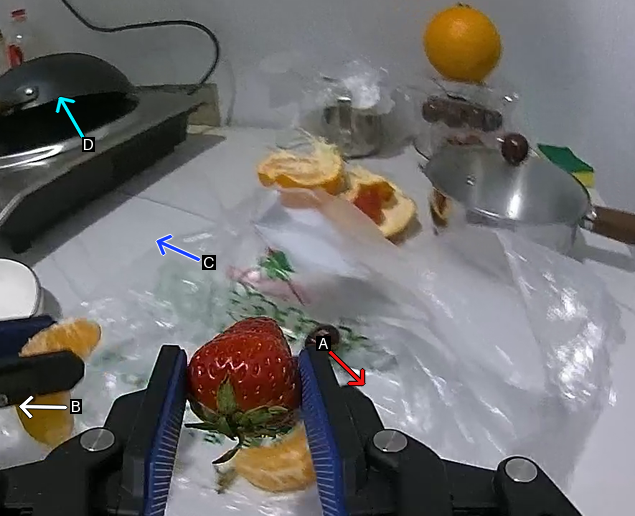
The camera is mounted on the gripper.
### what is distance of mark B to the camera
From the lens, mark B is about 0.145 m away.

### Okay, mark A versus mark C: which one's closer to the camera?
In the comparison between mark A and mark C, the closer to the camera is mark A.

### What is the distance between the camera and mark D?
The z-distance from the camera to mark D is 0.516 m.

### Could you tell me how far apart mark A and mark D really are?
The distance separating mark A and mark D is roughly 0.548 m.

